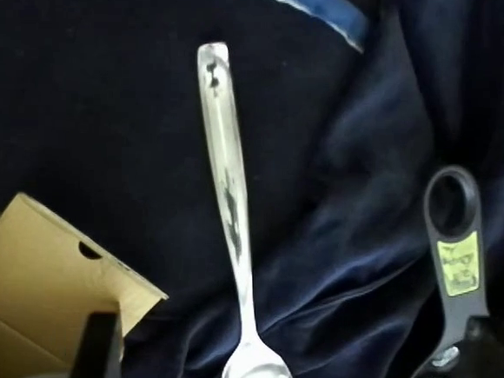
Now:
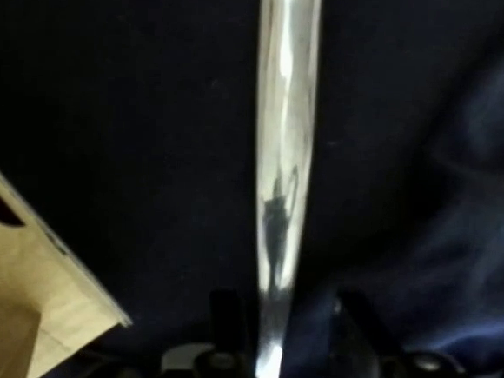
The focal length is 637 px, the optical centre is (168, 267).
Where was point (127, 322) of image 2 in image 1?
[166, 297]
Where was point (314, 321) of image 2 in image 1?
[265, 279]
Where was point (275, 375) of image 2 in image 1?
[252, 311]
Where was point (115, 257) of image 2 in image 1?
[153, 262]
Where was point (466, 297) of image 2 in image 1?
[343, 248]
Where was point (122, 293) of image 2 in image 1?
[160, 280]
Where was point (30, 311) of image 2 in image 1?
[113, 301]
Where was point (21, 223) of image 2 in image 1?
[100, 256]
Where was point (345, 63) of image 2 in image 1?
[255, 133]
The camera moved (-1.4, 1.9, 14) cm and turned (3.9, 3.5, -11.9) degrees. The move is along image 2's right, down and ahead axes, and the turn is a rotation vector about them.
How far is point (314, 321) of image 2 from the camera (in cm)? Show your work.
In image 1: (265, 279)
Lens distortion: small
Corrected for the turn = (265, 279) rotated by (-3.9, -3.5, 11.9) degrees = (217, 338)
Disparity in x = 217 − 314 = -97 px
Pixels from centre = 217 − 168 = 49 px
Depth = (focal length × move right − pixels from centre × move ahead) / disparity = (637 × (-1.4) − 49 × 14) / (-97) = (-891.8 − 686) / (-97) = -1577.8 / (-97) = 16.3 cm
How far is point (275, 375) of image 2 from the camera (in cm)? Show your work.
In image 1: (252, 311)
Lens distortion: small
Corrected for the turn = (252, 311) rotated by (-3.9, -3.5, 11.9) degrees = (198, 367)
Disparity in x = 198 − 275 = -77 px
Pixels from centre = 198 − 168 = 30 px
Depth = (focal length × move right − pixels from centre × move ahead) / disparity = (637 × (-1.4) − 30 × 14) / (-77) = (-891.8 − 420) / (-77) = -1311.8 / (-77) = 17.0 cm
